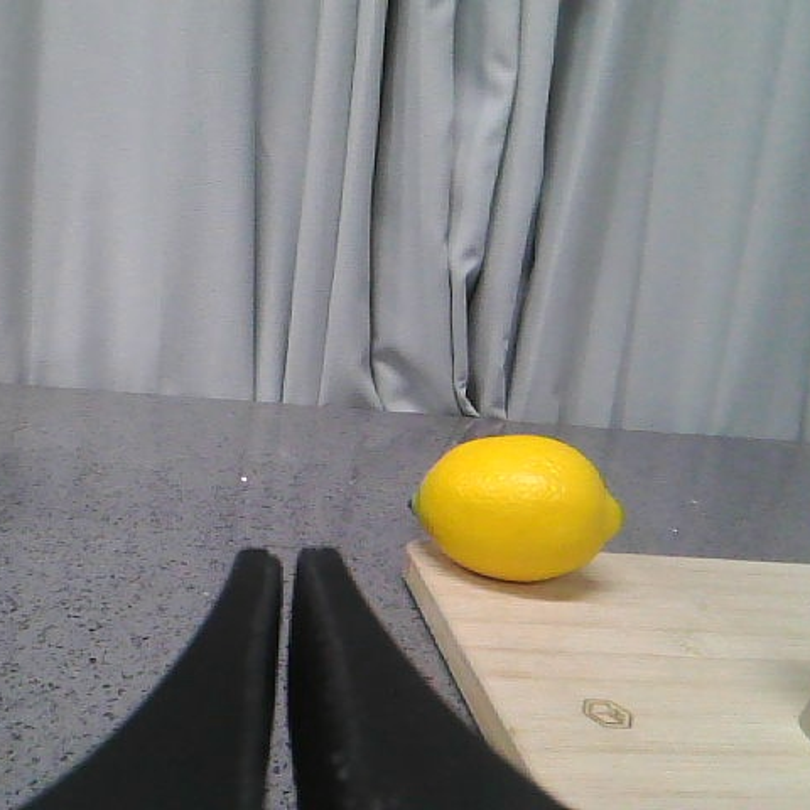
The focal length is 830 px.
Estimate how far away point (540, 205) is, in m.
0.71
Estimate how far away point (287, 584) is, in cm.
35.6
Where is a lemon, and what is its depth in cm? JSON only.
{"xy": [515, 507], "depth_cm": 35.6}
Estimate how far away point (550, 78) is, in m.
0.68
